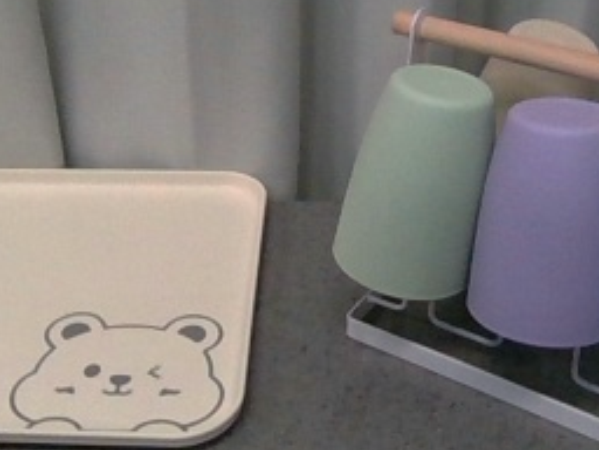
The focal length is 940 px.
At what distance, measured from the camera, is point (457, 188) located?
460 mm

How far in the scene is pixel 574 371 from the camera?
1.633 feet

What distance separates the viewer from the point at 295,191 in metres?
0.714

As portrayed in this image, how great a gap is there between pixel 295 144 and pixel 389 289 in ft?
0.726

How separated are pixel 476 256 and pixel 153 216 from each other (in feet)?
0.878

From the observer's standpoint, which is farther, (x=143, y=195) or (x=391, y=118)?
(x=143, y=195)

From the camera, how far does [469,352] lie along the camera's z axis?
522 mm

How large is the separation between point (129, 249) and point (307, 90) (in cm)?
17.5

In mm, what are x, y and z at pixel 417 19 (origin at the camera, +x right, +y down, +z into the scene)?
(63, -110, 499)

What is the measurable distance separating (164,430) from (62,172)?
276mm

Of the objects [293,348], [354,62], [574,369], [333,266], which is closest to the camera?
[574,369]

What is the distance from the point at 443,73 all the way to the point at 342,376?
0.174 m

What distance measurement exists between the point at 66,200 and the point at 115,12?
0.142 metres

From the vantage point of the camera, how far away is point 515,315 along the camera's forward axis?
456 millimetres

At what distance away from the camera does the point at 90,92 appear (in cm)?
67.4

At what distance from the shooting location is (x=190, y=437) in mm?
472

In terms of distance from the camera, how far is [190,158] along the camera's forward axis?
26.99 inches

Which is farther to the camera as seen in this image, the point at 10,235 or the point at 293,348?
the point at 10,235

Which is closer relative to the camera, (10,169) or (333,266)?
(333,266)

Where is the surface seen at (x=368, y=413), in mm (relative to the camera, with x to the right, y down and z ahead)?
(36, 99, 496)

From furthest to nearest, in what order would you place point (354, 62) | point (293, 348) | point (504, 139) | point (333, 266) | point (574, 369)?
1. point (354, 62)
2. point (333, 266)
3. point (293, 348)
4. point (574, 369)
5. point (504, 139)

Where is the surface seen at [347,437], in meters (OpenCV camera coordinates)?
(0.024, 0.108, 0.482)

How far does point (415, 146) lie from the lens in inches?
17.97
